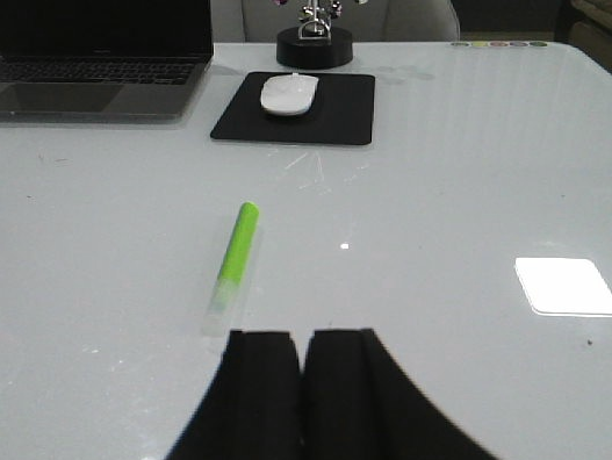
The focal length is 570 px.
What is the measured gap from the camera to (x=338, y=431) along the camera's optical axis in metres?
0.089

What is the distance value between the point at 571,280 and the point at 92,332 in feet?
1.012

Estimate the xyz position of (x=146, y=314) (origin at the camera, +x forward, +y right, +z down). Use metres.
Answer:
(0.359, -0.100, 0.053)

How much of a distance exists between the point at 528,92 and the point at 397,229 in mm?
347

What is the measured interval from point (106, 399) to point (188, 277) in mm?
106

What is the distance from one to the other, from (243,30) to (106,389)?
32.66 inches

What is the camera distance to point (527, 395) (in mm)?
306

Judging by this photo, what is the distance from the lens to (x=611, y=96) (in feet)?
2.183

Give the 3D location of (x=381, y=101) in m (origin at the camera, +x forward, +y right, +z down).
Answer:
(0.659, 0.087, -0.148)

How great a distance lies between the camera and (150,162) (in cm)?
53.2

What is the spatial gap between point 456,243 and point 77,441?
0.915 feet

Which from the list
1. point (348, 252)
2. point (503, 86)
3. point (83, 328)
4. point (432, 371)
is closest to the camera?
point (432, 371)

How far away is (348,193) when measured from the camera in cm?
48.3

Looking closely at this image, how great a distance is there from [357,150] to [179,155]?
17.1cm

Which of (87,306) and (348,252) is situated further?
(348,252)

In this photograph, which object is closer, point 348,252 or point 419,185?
point 348,252

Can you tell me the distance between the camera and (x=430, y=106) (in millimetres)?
645

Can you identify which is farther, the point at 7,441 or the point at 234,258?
the point at 234,258

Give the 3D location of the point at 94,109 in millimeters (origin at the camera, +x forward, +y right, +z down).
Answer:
(615, -229, -130)

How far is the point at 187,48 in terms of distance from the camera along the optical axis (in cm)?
77.3

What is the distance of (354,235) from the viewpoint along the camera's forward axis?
0.430 m

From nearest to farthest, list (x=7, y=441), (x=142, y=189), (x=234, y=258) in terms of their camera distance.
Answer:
(x=7, y=441)
(x=234, y=258)
(x=142, y=189)

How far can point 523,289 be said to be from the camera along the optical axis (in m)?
0.378
